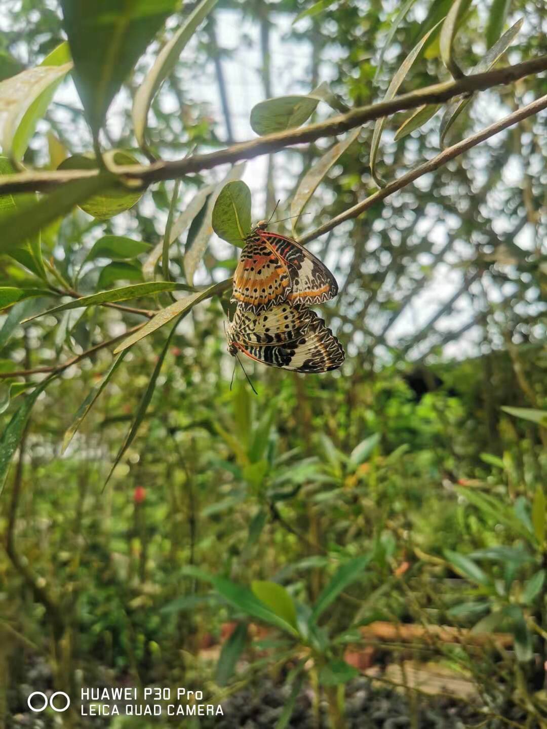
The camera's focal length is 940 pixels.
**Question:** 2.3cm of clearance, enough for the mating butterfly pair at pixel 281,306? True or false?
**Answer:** false

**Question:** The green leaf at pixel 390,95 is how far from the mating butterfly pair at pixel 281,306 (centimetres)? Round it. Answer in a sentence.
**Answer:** A straight line from the mating butterfly pair at pixel 281,306 to the green leaf at pixel 390,95 would be 10cm long.

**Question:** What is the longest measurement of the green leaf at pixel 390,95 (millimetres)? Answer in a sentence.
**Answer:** Measured end to end, the green leaf at pixel 390,95 is approximately 70mm.

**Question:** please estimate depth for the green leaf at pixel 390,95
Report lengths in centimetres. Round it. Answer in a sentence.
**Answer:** The estimated depth of the green leaf at pixel 390,95 from the camera is 39cm.

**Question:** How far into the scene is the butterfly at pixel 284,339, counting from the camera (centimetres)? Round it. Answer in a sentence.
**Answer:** In camera coordinates, the butterfly at pixel 284,339 has a depth of 40cm.

